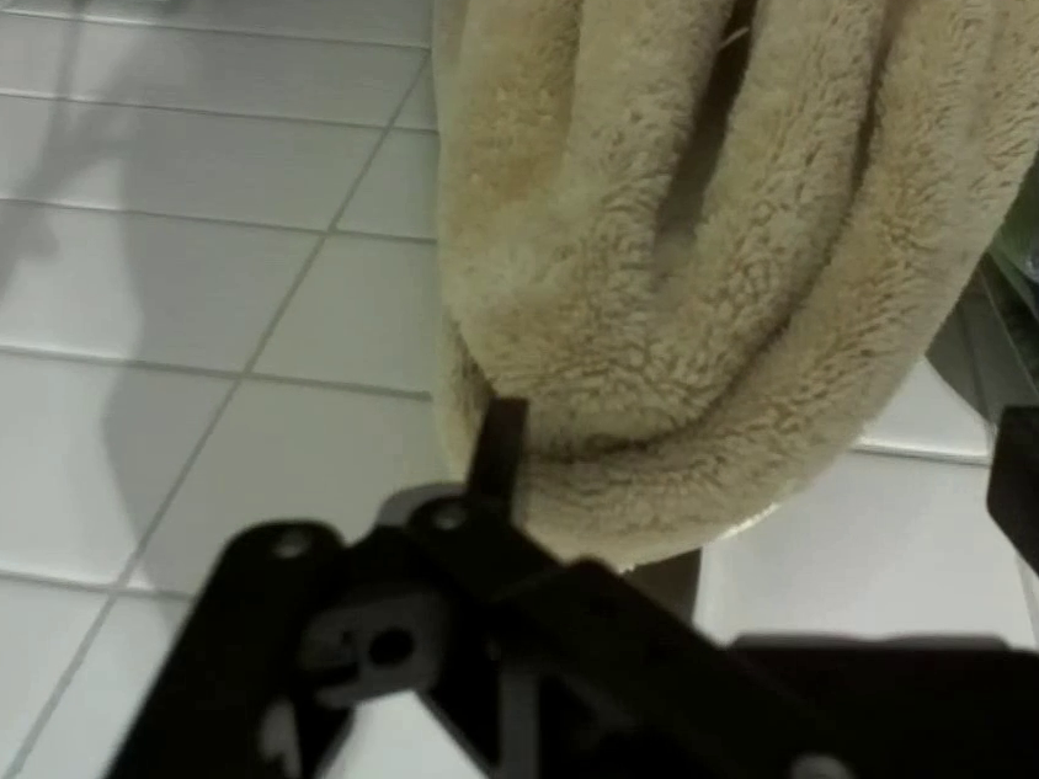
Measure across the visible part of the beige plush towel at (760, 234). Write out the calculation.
Physical size: about 11.9 cm
Opposite edges: (440, 234), (991, 234)
Size in the image = 991 - 440 = 551 px
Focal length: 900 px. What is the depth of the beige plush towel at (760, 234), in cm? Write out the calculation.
Depth = focal length * physical size / size in the image = 900 * 11.9 / 551 = 19.4 cm
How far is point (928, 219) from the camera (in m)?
0.180
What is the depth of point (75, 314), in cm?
30.0
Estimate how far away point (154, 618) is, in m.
0.224
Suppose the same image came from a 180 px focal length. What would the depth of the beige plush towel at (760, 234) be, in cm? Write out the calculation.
Depth = focal length * physical size / size in the image = 180 * 11.9 / 551 = 3.9 cm
